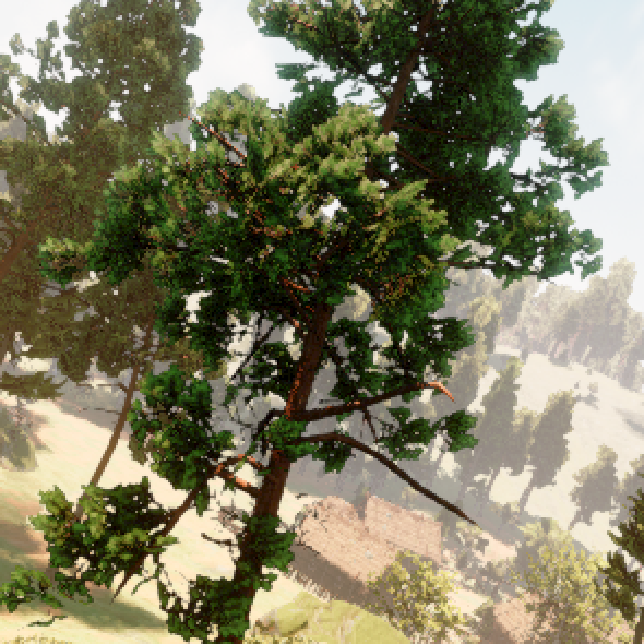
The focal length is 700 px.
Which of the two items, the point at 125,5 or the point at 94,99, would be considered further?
the point at 125,5

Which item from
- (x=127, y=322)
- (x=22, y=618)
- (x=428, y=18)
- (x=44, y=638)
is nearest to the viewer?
(x=428, y=18)

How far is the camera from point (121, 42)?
41822 millimetres

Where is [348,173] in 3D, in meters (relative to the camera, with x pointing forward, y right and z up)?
(8.58, 0.28, 1.86)

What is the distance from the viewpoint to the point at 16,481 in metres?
70.6

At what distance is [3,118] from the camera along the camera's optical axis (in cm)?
4074

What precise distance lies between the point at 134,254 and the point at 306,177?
507 centimetres

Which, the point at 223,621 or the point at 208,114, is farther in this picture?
the point at 208,114

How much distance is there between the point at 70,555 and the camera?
9850 millimetres

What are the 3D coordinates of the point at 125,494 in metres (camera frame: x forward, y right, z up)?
(9.57, -2.77, -2.36)

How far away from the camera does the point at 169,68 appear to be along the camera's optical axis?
40738mm

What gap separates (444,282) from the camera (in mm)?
10236

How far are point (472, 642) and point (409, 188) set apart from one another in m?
75.3

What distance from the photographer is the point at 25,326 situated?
166 ft

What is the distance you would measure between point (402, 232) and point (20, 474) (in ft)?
242

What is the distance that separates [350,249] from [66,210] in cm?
3387

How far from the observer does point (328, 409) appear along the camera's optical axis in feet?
37.8

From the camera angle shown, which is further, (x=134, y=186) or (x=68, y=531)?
(x=134, y=186)

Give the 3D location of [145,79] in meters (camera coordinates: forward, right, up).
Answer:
(41.92, -11.09, 15.16)

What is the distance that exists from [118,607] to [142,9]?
40251mm

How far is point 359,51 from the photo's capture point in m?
14.7

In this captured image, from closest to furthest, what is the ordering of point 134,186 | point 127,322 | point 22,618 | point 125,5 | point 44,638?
point 134,186, point 44,638, point 22,618, point 125,5, point 127,322

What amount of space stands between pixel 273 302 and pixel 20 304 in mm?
39223
